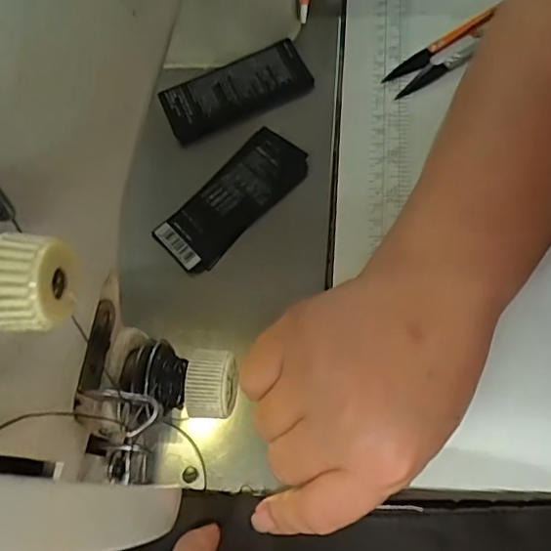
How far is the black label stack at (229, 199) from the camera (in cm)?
31.9
